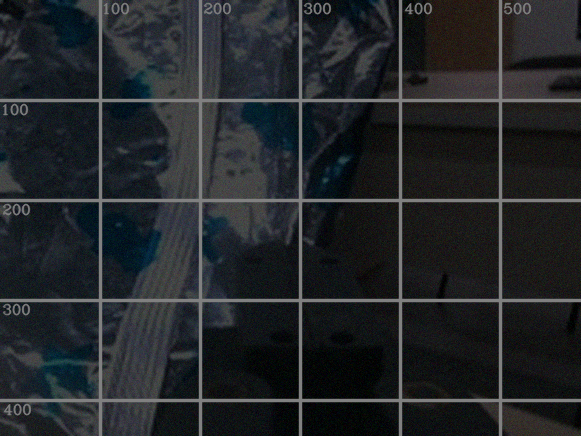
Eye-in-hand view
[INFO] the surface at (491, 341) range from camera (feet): 6
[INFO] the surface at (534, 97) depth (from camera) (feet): 5
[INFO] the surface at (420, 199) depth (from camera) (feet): 6
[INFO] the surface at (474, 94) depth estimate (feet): 6
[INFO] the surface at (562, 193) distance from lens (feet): 5
